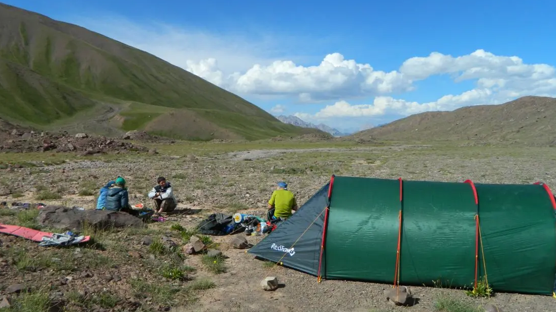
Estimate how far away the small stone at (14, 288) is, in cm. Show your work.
Opposite edges: (5, 289), (27, 287)
Physical size ≈ 38.4 cm
Size in pixels = √((27 - 5)² + (289 - 287)²) = 22 px
Focal length ≈ 380 px
Depth = focal length × physical size / size in pixels = 380 × 38.4 / 22 = 663.3 cm
